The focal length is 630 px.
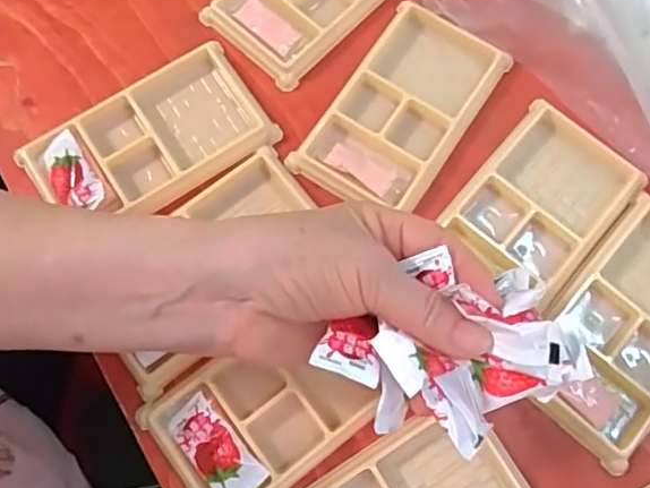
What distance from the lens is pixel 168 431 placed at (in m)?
0.334

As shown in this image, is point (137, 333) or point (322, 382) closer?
point (137, 333)

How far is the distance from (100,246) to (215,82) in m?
0.167

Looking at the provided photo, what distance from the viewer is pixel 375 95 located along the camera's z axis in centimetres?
39.2

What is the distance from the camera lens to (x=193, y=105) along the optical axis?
396 mm

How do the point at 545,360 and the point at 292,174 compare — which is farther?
the point at 292,174

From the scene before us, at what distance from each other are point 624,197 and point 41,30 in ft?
1.236

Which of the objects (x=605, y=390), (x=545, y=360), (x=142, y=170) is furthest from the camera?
(x=142, y=170)

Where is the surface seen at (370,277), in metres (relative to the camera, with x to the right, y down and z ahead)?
(0.019, 0.014, 0.260)

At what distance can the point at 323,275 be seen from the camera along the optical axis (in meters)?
0.255

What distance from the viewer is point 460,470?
1.089ft

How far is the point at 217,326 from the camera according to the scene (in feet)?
0.892

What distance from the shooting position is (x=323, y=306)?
0.263m

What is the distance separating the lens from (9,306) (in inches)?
10.51

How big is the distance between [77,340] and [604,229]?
28.2 cm

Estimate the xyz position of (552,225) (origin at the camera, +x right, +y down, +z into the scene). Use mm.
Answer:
(130, -10, 359)

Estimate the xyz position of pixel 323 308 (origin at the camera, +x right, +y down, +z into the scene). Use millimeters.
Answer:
(-1, 27, 265)

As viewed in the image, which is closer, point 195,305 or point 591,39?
point 195,305

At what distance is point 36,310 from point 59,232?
0.111ft

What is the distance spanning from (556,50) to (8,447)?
15.38 inches

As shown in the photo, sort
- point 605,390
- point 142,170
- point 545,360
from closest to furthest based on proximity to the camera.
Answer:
point 545,360, point 605,390, point 142,170

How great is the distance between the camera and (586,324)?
351 mm

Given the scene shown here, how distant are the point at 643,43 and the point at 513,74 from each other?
0.079 meters
